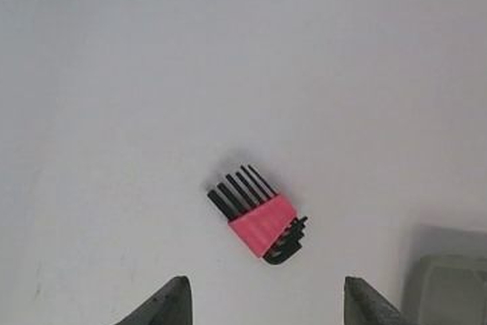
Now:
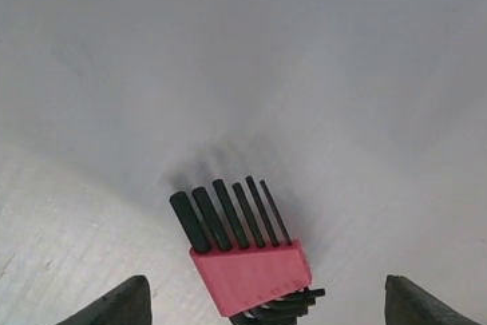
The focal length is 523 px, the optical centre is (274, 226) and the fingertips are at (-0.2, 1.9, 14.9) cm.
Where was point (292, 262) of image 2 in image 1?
[283, 206]
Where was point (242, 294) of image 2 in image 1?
[265, 237]
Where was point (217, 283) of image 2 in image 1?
[248, 235]
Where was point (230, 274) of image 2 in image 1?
[253, 224]
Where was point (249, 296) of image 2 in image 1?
[267, 234]
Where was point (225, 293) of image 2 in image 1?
[255, 240]
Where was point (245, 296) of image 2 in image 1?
[266, 237]
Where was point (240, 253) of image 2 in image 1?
[253, 210]
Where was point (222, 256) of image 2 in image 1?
[245, 216]
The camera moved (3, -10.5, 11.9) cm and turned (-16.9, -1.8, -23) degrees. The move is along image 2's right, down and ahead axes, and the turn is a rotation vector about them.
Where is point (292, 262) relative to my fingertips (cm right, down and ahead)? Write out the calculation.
In image 1: (283, 206)
Lens distortion: small
Corrected for the turn = (283, 206) rotated by (16.9, 1.8, 23) degrees = (339, 58)
Shift in y = 58 - 262 = -204 px
Pixels from centre = 58 - 226 = -168 px
Depth = (focal length * move down - pixels from centre * move ahead) / shift = (523 * (-10.5) - (-168) * 11.9) / (-204) = (-5491.5 - (-1999.2)) / (-204) = -3492.3 / (-204) = 17.1 cm
Right of the camera = (x - centre x) * depth / focal length = (292 - 274) * 17.1 / 523 = 0.6 cm
Down from the camera = (y - centre y) * depth / focal length = (262 - 226) * 17.1 / 523 = 1.2 cm
From the fingertips = (right, down, depth) - fingertips = (0.6, 1.2, 17.1) - (-0.2, 1.9, 14.9) = (0.8, -0.7, 2.2) cm
Would the fingertips close on that exact spot? no
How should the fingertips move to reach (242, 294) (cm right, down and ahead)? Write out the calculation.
In image 1: (265, 237)
Lens distortion: small
Corrected for the turn = (265, 237) rotated by (16.9, 1.8, 23) degrees = (309, 82)
Shift in y = 82 - 294 = -212 px
Pixels from centre = 82 - 226 = -144 px
Depth = (focal length * move down - pixels from centre * move ahead) / shift = (523 * (-10.5) - (-144) * 11.9) / (-212) = (-5491.5 - (-1713.6)) / (-212) = -3777.9 / (-212) = 17.8 cm
Right of the camera = (x - centre x) * depth / focal length = (242 - 274) * 17.8 / 523 = -1.1 cm
Down from the camera = (y - centre y) * depth / focal length = (294 - 226) * 17.8 / 523 = 2.3 cm
From the fingertips = (right, down, depth) - fingertips = (-1.1, 2.3, 17.8) - (-0.2, 1.9, 14.9) = (-0.9, 0.4, 2.9) cm
Would the fingertips close on that exact spot? no
